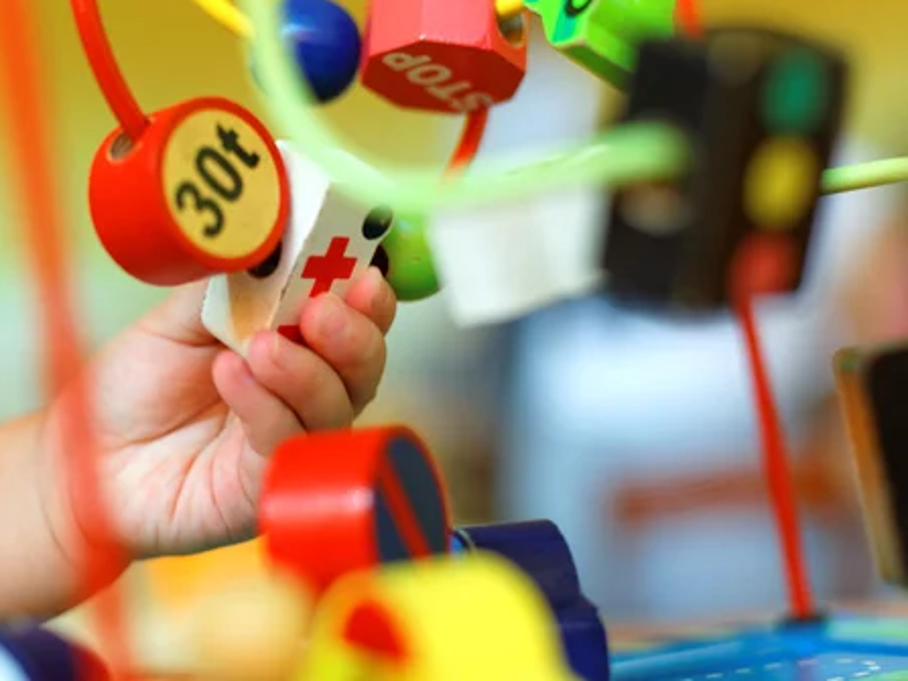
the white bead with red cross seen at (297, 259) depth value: 0.342 m
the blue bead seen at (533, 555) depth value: 0.334 m
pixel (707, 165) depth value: 0.229 m
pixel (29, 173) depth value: 0.262 m
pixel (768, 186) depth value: 0.233 m
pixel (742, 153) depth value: 0.230 m
